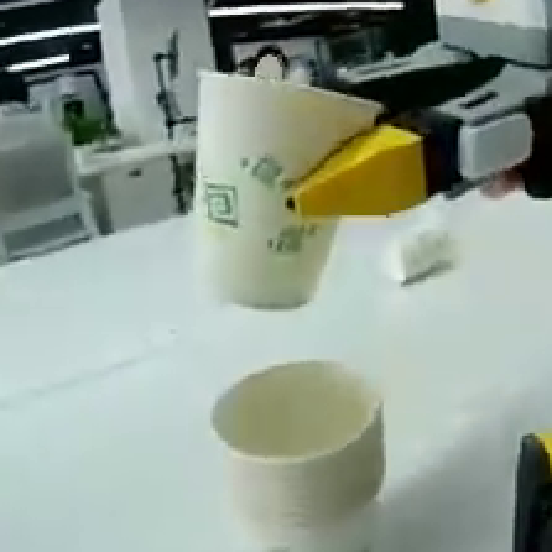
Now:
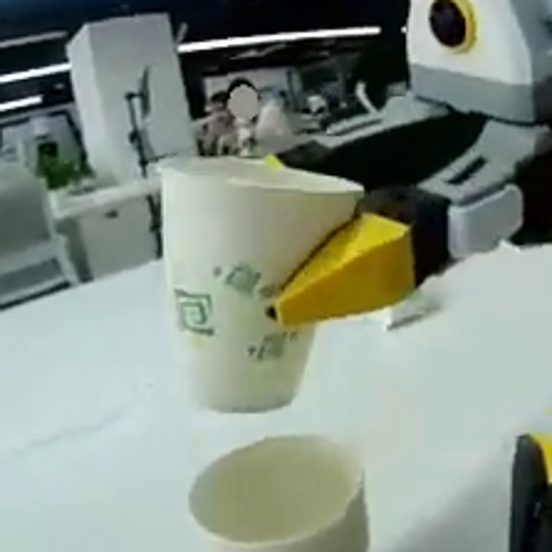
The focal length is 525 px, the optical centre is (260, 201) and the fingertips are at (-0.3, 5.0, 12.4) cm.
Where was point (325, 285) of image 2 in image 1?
[342, 181]
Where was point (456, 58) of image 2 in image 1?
[477, 6]
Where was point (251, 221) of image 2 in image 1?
[276, 118]
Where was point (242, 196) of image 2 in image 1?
[268, 94]
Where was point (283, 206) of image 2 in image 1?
[306, 108]
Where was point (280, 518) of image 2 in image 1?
[299, 438]
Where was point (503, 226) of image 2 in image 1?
[512, 152]
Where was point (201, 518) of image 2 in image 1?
[222, 433]
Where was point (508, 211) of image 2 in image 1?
[517, 138]
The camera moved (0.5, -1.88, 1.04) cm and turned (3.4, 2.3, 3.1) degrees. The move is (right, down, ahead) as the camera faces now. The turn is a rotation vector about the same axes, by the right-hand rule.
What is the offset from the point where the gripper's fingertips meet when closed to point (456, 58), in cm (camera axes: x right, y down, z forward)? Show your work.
Same point in image 1: (477, 6)
Lens distortion: too large to triangulate
Estimated depth ≈ 21.7 cm
Right of the camera ≈ 8.8 cm
Down from the camera ≈ -6.4 cm
Offset = (right, down, depth) - fingertips = (8.8, -6.4, 21.7) - (-0.3, 5.0, 12.4) = (9.1, -11.4, 9.3) cm
Is that point where the fingertips would close? no
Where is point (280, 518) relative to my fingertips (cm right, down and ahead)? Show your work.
Same point in image 1: (299, 438)
Lens distortion: too large to triangulate
Estimated depth ≈ 18.3 cm
Right of the camera ≈ 0.8 cm
Down from the camera ≈ 12.7 cm
Offset = (right, down, depth) - fingertips = (0.8, 12.7, 18.3) - (-0.3, 5.0, 12.4) = (1.1, 7.7, 5.9) cm
Is that point where the fingertips would close? no
